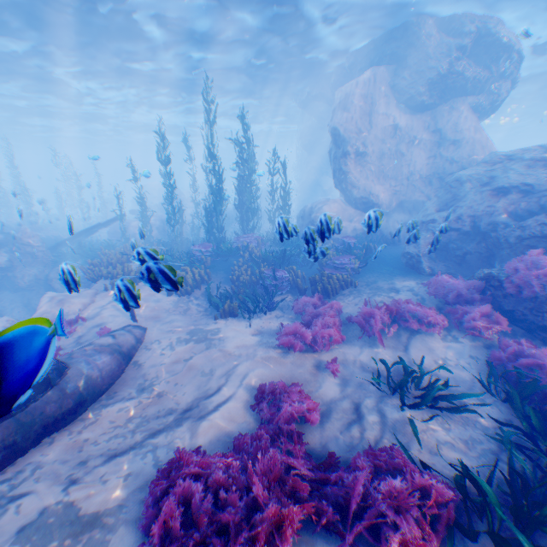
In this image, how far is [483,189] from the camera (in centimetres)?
1107

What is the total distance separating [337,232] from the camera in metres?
7.88

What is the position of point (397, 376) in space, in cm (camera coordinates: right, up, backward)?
(269, -225, -596)

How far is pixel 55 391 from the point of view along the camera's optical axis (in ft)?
15.7

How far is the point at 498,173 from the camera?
11.1 m

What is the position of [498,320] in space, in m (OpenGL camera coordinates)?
(5.52, -1.14, -6.71)

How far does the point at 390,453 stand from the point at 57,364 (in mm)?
5785

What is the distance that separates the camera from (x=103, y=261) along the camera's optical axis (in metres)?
13.6

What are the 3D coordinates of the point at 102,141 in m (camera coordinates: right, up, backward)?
(-29.38, 22.75, -47.12)

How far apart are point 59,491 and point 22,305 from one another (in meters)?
15.4

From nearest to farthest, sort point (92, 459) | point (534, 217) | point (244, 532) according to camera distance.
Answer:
point (244, 532) → point (92, 459) → point (534, 217)

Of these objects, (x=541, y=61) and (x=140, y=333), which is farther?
(x=541, y=61)

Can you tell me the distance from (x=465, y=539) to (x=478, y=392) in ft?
8.35

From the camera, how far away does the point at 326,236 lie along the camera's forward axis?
5656 mm

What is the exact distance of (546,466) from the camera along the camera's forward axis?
3.74 meters

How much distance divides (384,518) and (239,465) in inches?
65.6

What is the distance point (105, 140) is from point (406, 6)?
48.8 metres

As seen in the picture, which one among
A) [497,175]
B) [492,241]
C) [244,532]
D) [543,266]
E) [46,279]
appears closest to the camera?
[244,532]

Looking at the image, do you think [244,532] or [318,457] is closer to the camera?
[244,532]

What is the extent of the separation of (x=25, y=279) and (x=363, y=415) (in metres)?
17.8

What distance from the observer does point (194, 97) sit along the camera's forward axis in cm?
2642

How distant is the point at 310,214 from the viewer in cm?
1678

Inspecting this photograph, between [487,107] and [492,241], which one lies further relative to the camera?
[487,107]
